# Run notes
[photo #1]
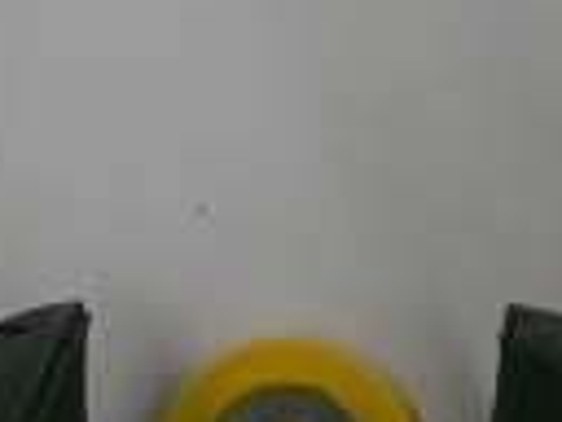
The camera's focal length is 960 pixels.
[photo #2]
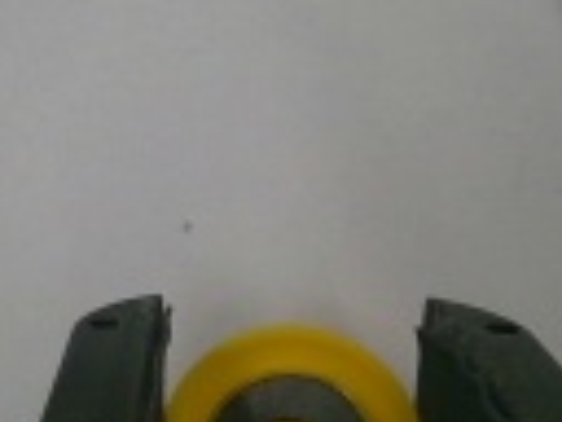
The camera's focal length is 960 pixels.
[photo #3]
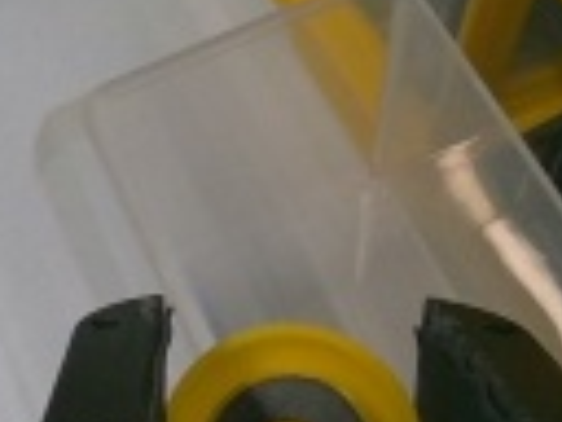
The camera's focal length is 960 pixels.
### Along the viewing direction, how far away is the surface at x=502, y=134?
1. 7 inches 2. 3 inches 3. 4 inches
1.

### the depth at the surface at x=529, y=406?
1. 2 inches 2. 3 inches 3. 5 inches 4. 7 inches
2.

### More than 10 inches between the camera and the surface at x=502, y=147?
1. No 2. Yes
1.

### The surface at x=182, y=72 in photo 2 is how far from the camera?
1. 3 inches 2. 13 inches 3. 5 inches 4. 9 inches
3.

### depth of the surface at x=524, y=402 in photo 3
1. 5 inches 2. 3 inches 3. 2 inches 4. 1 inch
2.

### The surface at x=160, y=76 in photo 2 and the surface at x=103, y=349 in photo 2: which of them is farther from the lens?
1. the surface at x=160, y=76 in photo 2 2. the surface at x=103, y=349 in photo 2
1.

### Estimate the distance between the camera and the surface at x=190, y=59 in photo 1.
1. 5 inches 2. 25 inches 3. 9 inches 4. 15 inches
1.

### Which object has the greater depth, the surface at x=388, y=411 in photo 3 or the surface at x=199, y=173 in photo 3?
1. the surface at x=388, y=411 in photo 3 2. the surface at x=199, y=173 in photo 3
2.

